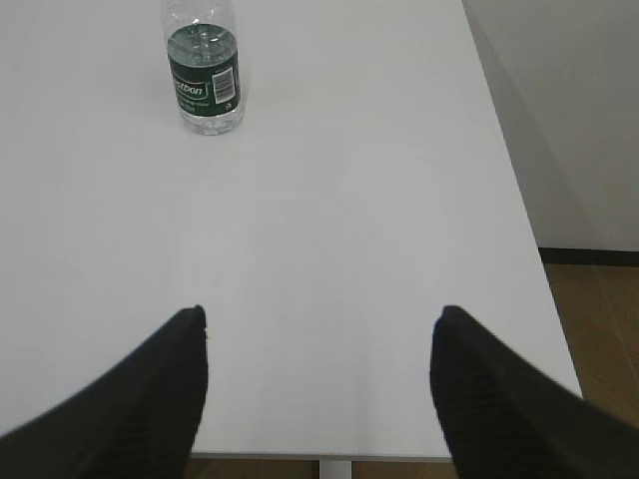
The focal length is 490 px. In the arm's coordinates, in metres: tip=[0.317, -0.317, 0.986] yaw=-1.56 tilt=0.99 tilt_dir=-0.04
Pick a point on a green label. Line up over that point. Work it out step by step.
Green label: pixel (207, 90)
Going straight down, the gripper lands at: (289, 450)
Error right in the image ≈ -0.074 m
Error up in the image ≈ 0.280 m
Image right, in the arm's axes = (cos(yaw), sin(yaw)) = (cos(-1.56), sin(-1.56)) = (0.011, -1.000)
Image up, in the arm's axes = (-sin(yaw), cos(yaw)) = (1.000, 0.011)
Move = error right × image right + error up × image up = -0.074 × (0.011, -1.000) + 0.280 × (1.000, 0.011) = (0.279, 0.077) m
Goal = tip + move = (0.317, -0.317) + (0.279, 0.077) = (0.596, -0.240) m
Distance to move = √(0.279² + 0.077²) = 0.289 m
Lined up before moving (within 0.02 m)? 0.289 ≥ 0.02, so no
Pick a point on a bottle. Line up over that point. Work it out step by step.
Bottle: pixel (198, 27)
Going straight down, the gripper lands at: (289, 450)
Error right in the image ≈ -0.077 m
Error up in the image ≈ 0.295 m
Image right, in the arm's axes = (cos(yaw), sin(yaw)) = (cos(-1.56), sin(-1.56)) = (0.011, -1.000)
Image up, in the arm's axes = (-sin(yaw), cos(yaw)) = (1.000, 0.011)
Move = error right × image right + error up × image up = -0.077 × (0.011, -1.000) + 0.295 × (1.000, 0.011) = (0.294, 0.080) m
Goal = tip + move = (0.317, -0.317) + (0.294, 0.080) = (0.611, -0.237) m
Distance to move = √(0.294² + 0.080²) = 0.305 m
Lined up before moving (within 0.02 m)? 0.305 ≥ 0.02, so no
